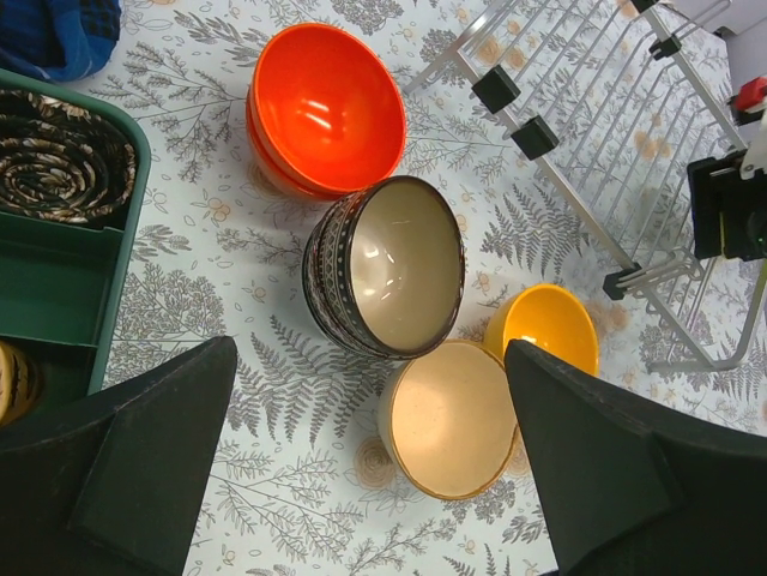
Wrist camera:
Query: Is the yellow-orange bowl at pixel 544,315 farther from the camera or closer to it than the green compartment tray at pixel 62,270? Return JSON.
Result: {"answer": "farther"}
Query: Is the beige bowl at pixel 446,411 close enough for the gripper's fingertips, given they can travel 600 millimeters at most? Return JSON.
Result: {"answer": true}
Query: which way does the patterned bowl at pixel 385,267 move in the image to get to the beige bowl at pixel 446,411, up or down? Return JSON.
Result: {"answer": "down"}
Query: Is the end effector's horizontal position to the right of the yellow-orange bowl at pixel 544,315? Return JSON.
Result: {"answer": false}
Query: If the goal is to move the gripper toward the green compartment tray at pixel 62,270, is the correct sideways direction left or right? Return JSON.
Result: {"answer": "left"}
